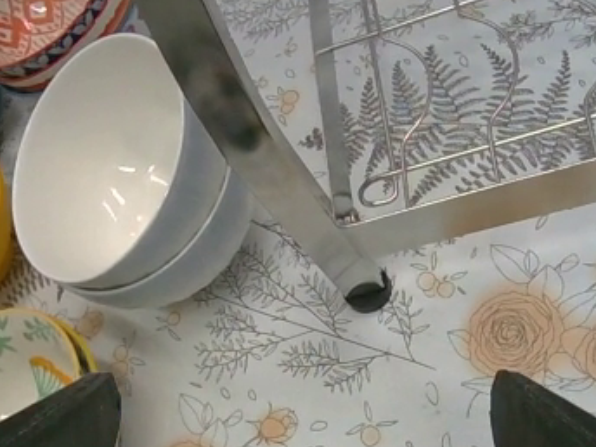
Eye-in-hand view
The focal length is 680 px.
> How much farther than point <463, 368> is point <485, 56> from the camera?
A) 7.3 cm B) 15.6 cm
A) 7.3 cm
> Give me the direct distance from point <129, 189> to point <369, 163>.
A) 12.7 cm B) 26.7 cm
A) 12.7 cm
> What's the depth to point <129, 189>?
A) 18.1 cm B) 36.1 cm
B) 36.1 cm
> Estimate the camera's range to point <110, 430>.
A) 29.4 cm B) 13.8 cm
B) 13.8 cm
